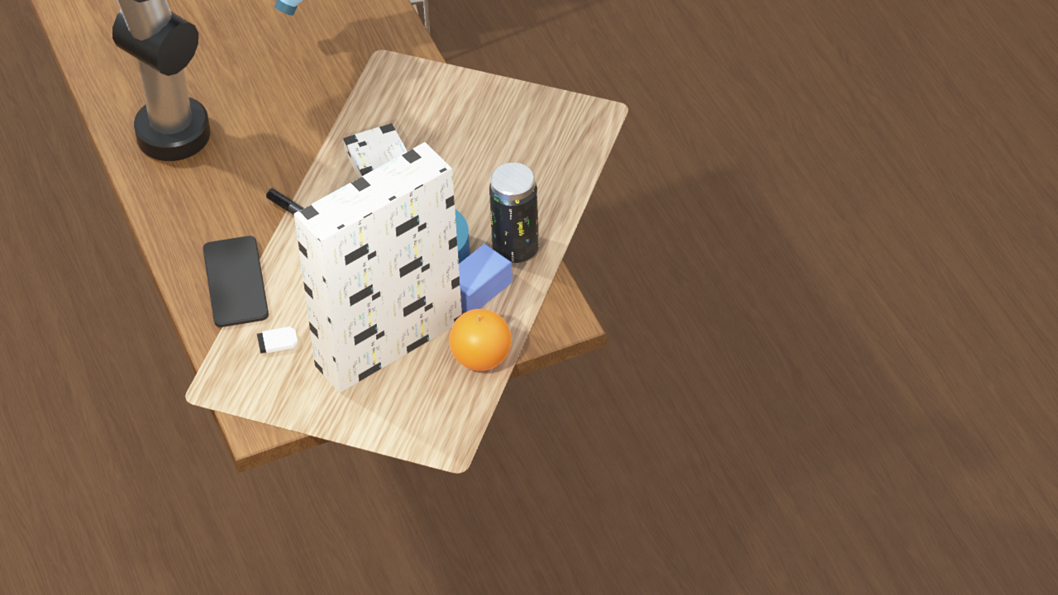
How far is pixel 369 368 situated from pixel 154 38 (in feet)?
1.743

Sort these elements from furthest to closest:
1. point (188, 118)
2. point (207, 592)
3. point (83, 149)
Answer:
point (83, 149)
point (207, 592)
point (188, 118)

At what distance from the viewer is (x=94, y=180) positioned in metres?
4.752

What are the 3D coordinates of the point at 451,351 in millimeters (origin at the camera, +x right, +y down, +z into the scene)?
(-98, 69, 3282)

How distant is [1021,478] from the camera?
4254 mm

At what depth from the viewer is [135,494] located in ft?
14.030

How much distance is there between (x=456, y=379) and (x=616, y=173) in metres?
1.496

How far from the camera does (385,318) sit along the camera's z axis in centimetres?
324.6

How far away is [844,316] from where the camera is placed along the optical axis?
4493 millimetres

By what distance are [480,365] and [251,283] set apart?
348 mm

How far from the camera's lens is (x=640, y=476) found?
4.276 meters

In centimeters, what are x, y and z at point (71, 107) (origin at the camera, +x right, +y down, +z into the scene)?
(-86.3, -35.8, 487.9)

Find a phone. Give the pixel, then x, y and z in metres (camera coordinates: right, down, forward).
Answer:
(235, 281), at (-0.385, -0.021, 3.402)

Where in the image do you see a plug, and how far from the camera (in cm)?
[277,340], 333.0 cm

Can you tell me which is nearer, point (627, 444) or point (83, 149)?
point (627, 444)

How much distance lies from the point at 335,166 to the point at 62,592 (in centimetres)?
101.3

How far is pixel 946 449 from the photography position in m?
4.297

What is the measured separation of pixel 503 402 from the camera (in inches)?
172.69

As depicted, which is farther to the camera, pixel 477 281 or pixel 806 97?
pixel 806 97
